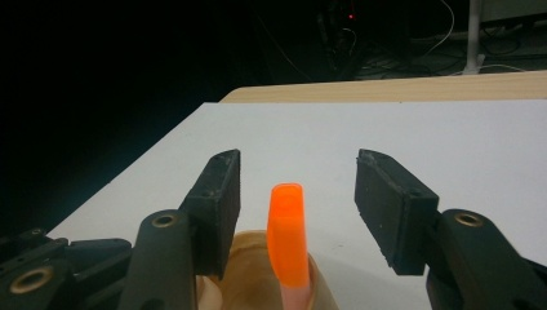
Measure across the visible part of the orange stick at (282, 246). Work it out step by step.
Real span ≈ 1.7 cm
Opposite edges: (267, 248), (306, 245)
Apparent span = √((306 − 267)² + (248 − 245)²) = 39 px
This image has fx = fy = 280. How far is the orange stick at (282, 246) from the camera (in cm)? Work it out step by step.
Distance from the camera = focal length × real span / apparent span = 280 × 1.7 / 39 = 12.2 cm
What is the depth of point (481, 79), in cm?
35.6
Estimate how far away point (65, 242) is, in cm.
20.2
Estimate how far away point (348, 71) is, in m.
1.668
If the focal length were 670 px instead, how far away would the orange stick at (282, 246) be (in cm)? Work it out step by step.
Distance from the camera = focal length × real span / apparent span = 670 × 1.7 / 39 = 29.2 cm
